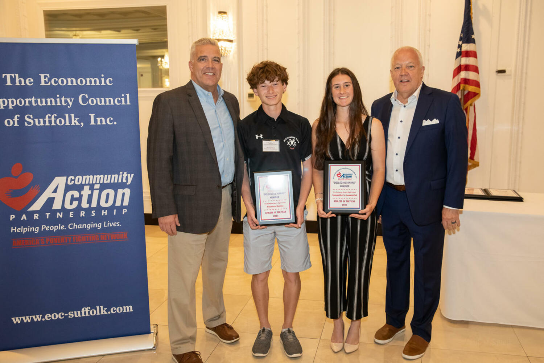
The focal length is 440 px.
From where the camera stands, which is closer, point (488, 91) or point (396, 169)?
point (396, 169)

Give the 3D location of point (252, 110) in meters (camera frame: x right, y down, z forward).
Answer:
(-0.25, -0.93, 5.82)

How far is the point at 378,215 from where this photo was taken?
117 inches

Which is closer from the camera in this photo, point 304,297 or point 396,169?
point 396,169

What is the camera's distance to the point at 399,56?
2855mm

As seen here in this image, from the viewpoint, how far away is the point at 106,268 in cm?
293

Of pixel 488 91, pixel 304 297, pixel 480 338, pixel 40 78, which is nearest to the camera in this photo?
pixel 40 78

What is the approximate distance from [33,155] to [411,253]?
12.9 ft

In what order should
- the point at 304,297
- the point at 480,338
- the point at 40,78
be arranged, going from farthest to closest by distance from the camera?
the point at 304,297
the point at 480,338
the point at 40,78

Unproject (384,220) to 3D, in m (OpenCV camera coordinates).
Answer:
(0.79, 0.27, 3.11)

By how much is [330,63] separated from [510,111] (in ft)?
7.32

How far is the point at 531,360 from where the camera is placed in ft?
9.51

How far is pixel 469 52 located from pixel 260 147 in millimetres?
3437

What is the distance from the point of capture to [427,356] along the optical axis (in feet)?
9.80

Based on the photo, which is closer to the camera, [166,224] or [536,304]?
[166,224]

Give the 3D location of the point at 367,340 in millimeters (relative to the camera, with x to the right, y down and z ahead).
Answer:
(696, 1154, 3205)

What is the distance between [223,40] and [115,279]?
12.1 feet

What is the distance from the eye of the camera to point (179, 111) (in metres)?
2.70

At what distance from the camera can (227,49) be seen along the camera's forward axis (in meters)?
5.71

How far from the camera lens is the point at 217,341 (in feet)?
10.5

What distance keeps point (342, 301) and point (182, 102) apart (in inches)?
64.8

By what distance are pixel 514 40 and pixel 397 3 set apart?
140 cm

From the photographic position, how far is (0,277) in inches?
111
